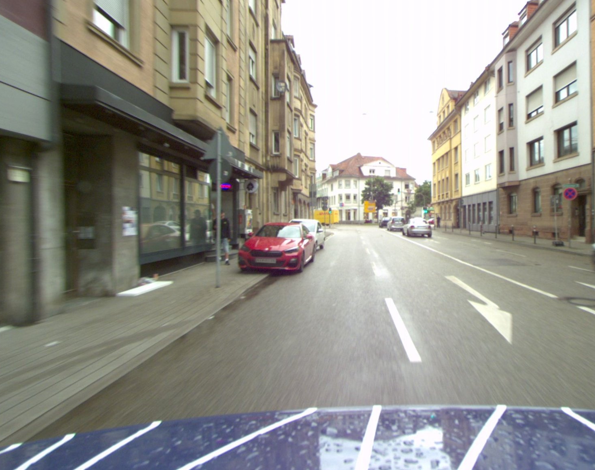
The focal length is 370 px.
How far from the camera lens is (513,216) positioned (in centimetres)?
2519

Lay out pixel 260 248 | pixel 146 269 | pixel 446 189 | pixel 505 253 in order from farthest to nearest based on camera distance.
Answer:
1. pixel 446 189
2. pixel 505 253
3. pixel 260 248
4. pixel 146 269

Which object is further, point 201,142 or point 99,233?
point 201,142

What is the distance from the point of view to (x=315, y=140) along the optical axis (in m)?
40.6

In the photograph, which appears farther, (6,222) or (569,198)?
(569,198)

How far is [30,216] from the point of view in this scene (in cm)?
646

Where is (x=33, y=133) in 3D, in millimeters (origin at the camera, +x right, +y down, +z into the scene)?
(-3588, -1461, 6150)

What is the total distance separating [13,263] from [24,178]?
1.22 meters

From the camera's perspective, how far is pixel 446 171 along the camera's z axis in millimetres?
44440

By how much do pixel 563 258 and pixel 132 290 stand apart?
14327 millimetres

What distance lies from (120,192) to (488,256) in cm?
1243

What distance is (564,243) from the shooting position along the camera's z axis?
16074 millimetres

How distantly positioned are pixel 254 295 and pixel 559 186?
65.3 ft

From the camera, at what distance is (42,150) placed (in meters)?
6.18

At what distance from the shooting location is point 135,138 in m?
8.45

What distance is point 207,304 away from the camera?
25.8 ft

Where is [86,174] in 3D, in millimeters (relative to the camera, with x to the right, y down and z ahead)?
(-3846, -1181, 8089)

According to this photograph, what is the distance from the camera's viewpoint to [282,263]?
1037cm

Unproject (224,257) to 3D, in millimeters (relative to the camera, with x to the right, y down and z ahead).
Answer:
(-2139, 713, 12790)

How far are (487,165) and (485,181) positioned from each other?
141cm

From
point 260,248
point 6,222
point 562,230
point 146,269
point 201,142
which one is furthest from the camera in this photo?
point 562,230

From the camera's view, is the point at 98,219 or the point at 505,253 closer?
the point at 98,219

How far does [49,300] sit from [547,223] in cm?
2364
